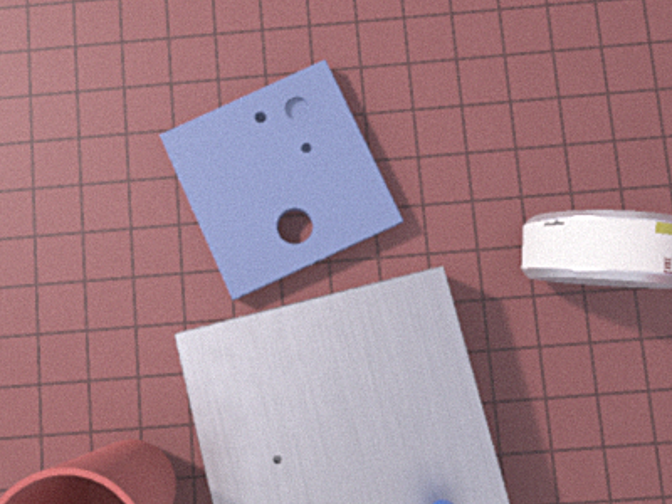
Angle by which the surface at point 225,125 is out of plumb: 90°
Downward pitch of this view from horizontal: 86°
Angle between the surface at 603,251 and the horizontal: 26°
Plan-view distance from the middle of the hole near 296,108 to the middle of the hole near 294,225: 8 centimetres
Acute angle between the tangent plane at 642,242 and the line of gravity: 88°
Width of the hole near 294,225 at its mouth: 2 centimetres
